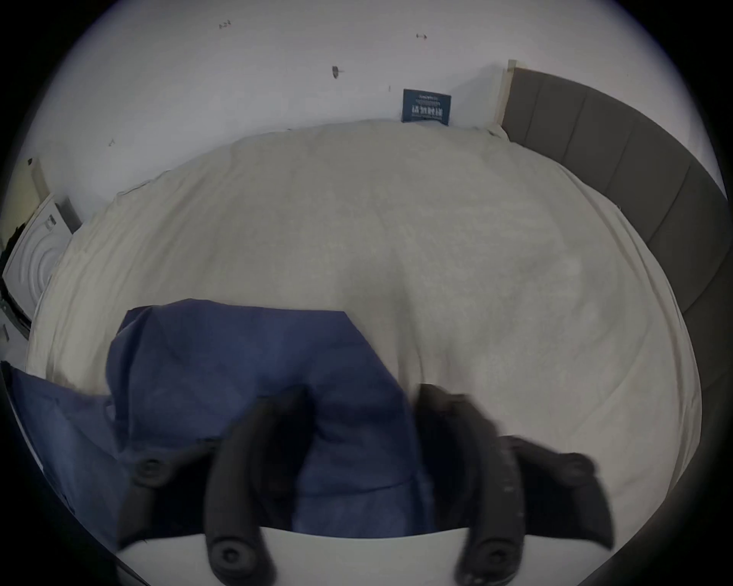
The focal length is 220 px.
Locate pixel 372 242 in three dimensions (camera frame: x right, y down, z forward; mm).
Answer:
(5, -39, 162)

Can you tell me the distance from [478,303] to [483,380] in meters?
0.050

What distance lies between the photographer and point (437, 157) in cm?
28.9

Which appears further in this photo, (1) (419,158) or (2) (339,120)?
(2) (339,120)

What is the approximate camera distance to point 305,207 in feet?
0.633

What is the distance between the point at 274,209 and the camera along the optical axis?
0.194 metres

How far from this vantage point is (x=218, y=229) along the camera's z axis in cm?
18.0

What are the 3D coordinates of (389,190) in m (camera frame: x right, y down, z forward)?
(0.023, -0.108, 0.210)

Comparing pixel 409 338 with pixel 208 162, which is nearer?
pixel 409 338

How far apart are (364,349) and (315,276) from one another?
0.060 metres

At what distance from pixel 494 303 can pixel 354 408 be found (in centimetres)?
11.0

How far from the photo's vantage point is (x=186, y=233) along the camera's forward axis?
0.590 feet

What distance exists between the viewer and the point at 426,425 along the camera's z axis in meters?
0.088

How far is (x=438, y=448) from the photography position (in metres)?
0.072

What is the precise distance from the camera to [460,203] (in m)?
0.198

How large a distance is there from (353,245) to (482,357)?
11.7cm

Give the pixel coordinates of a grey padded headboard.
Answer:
(634, 166)

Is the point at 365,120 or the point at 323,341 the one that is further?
the point at 365,120
